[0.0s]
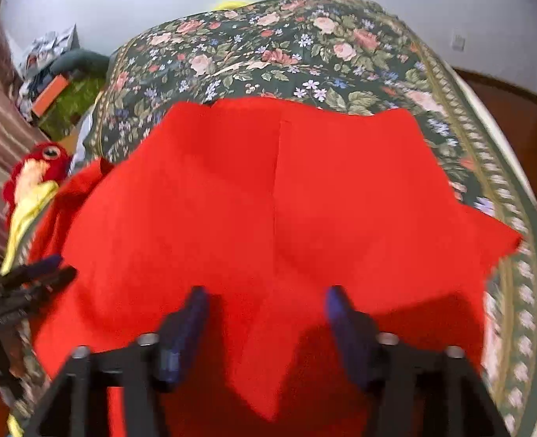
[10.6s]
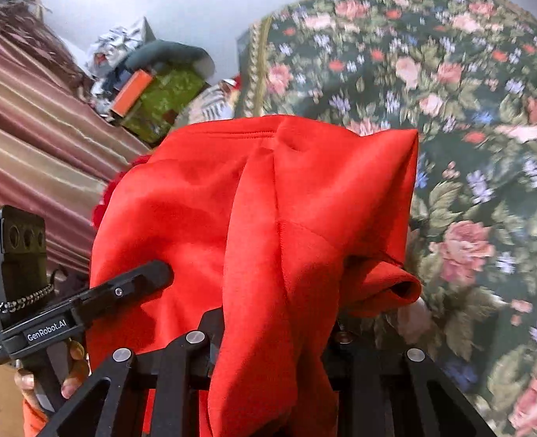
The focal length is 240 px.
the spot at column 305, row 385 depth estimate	6.1 cm
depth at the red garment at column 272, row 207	8.9 cm
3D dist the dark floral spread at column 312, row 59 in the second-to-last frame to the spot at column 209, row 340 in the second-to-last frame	36.2 cm
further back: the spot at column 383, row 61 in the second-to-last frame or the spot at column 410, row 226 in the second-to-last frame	The spot at column 383, row 61 in the second-to-last frame
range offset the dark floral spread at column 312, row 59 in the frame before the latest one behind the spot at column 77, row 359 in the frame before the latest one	24.4 cm
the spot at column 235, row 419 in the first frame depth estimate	7.7 cm
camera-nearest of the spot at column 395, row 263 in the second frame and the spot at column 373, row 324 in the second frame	The spot at column 395, row 263 in the second frame
